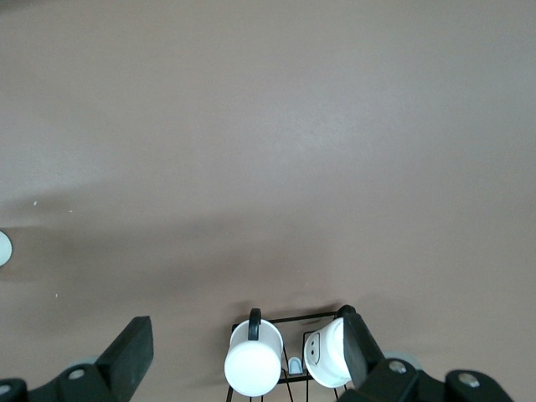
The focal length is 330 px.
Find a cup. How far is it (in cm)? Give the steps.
Pixel: (255, 345)
Endpoints: (229, 348), (281, 358)
Size in the image = sqrt((281 - 229)^2 + (358 - 348)^2) = 53 px
True size ≈ 8.2 cm
Distance = focal length * true size / size in the image = 330 * 8.2 / 53 = 51.1 cm
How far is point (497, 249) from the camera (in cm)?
61.4
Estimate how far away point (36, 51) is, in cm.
58.0
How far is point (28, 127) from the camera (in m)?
0.597
